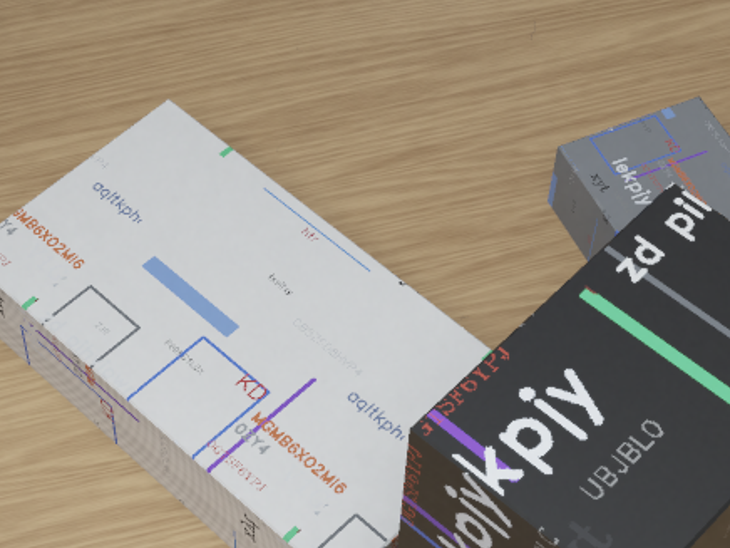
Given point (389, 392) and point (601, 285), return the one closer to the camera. point (601, 285)
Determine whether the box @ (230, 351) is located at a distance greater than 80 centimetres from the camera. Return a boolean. false
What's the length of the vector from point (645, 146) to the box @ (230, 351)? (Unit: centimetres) 16.4
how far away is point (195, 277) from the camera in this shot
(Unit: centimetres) 59.1
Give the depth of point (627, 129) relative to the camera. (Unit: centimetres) 64.1
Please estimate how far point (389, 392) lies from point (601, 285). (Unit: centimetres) 14.4
